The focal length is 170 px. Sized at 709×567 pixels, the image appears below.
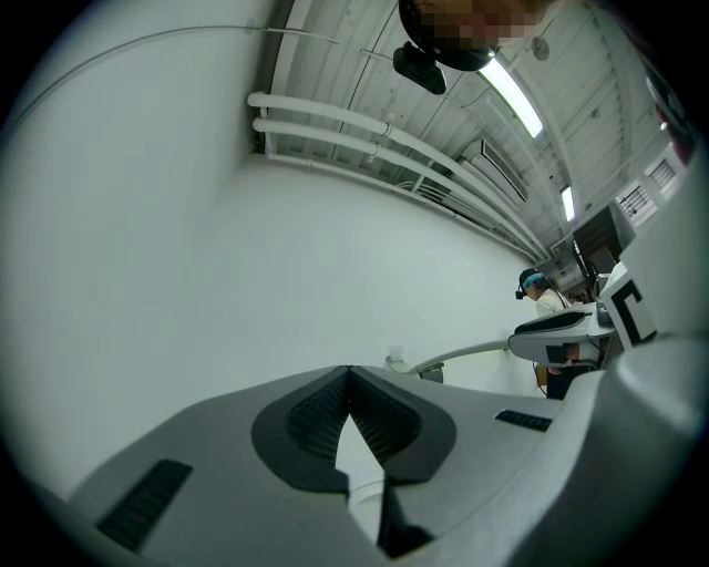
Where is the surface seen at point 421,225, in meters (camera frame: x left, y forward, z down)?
(-0.600, 1.374, -0.519)

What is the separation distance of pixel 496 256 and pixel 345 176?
7.123 ft

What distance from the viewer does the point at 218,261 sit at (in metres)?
0.641

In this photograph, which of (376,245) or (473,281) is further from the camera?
(473,281)

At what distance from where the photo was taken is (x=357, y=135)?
121.5 cm

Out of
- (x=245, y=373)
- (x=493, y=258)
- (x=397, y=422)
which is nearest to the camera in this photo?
(x=397, y=422)

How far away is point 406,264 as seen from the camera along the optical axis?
1.058m

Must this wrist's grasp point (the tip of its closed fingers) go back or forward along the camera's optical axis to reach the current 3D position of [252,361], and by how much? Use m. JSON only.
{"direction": "forward", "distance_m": 0.427}

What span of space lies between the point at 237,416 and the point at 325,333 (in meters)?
0.662

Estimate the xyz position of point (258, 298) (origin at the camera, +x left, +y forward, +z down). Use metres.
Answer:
(0.399, 0.648, 0.061)

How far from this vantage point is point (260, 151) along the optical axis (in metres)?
1.114

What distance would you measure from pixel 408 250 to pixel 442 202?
1.086m

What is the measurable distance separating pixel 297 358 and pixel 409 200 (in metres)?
1.642

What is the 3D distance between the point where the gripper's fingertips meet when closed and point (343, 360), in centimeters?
61.5

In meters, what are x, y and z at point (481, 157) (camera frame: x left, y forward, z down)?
(-1.255, 1.169, -1.243)

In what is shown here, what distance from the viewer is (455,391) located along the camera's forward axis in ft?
0.220

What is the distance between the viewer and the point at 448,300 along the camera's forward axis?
3.460 feet

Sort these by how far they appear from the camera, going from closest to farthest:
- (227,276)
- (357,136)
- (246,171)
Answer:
1. (227,276)
2. (246,171)
3. (357,136)

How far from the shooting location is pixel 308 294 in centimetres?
74.0

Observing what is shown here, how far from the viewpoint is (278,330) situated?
624 millimetres

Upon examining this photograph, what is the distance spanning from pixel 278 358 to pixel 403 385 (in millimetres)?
633

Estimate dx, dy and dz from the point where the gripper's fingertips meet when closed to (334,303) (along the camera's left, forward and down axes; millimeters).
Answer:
(98, 653, 39)

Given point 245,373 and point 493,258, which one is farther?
point 493,258

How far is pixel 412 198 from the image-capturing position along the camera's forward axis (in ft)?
5.203

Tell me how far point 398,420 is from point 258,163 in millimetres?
1573

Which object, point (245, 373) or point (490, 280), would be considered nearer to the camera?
point (245, 373)

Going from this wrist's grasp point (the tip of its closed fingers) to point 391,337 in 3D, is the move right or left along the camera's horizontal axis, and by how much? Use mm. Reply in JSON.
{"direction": "right", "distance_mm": 177}
